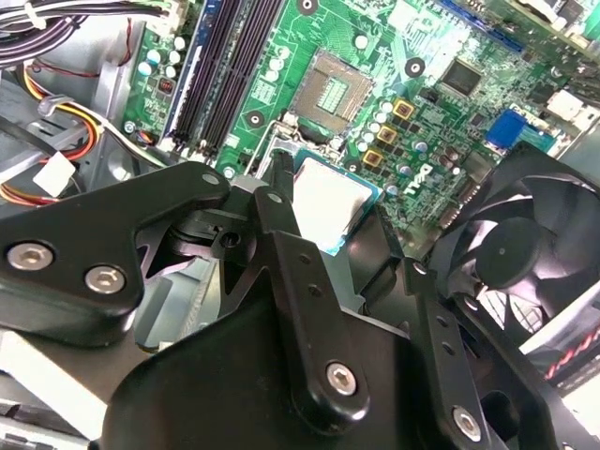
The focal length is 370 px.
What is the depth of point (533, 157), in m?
0.19
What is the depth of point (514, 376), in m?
0.09
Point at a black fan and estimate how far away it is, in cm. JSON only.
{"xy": [523, 239], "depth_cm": 17.1}
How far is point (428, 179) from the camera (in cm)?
26.6
